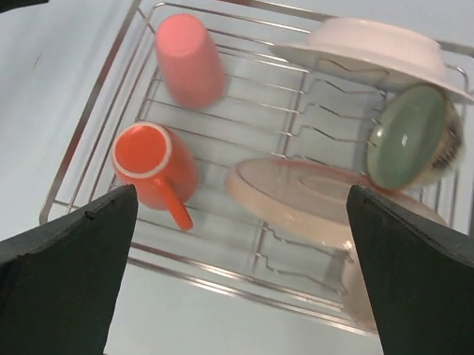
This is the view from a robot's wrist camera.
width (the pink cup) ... 67 millimetres
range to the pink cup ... 396 millimetres
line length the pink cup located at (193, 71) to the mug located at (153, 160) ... 113 millimetres
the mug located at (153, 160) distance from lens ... 344 millimetres
